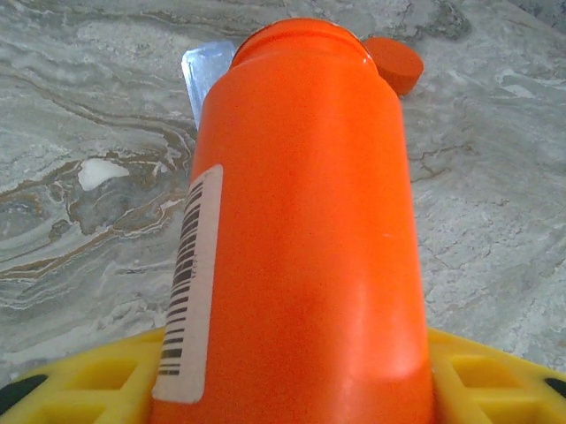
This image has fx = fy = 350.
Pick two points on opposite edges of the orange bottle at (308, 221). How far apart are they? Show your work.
Real size ≈ 4.6 cm
Endpoints: (182, 221), (413, 221)
Apparent size = 413 - 182 = 231 px
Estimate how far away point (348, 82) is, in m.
0.07
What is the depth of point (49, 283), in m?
0.13
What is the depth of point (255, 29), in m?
0.27
